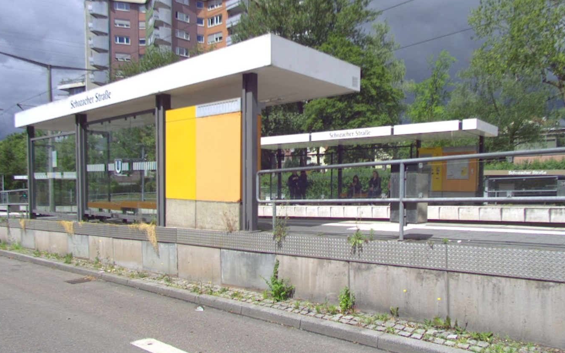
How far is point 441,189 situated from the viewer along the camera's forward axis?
15163 millimetres

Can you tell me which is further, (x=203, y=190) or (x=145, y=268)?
(x=145, y=268)

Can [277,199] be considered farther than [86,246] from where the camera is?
No

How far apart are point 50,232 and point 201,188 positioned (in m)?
6.65

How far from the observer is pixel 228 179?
6.52 m

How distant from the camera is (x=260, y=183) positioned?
6.21 m

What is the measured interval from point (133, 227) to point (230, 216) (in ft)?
9.50

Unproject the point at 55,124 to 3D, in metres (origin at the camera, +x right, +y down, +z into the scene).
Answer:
(-6.41, -1.43, 12.05)

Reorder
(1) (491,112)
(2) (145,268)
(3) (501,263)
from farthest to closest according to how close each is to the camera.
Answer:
(1) (491,112) → (2) (145,268) → (3) (501,263)

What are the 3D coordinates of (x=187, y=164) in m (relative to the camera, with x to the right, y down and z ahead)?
(-1.63, -0.19, 7.26)

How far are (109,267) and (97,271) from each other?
1.11 ft

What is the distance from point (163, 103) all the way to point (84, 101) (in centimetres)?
295

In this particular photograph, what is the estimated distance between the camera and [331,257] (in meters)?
5.16

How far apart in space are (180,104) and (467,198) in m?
6.44

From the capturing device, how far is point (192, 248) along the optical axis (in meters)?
7.04

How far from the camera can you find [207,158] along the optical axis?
6853 millimetres

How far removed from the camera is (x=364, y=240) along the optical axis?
488cm

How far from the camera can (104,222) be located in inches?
403

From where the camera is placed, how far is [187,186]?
724 centimetres

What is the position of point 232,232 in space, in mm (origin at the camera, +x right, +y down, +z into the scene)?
(-762, 830, 6361)

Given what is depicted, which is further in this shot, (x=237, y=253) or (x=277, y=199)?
(x=237, y=253)

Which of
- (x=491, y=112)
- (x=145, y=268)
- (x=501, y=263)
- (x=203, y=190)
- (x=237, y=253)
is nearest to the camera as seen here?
(x=501, y=263)

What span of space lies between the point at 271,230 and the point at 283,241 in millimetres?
1040
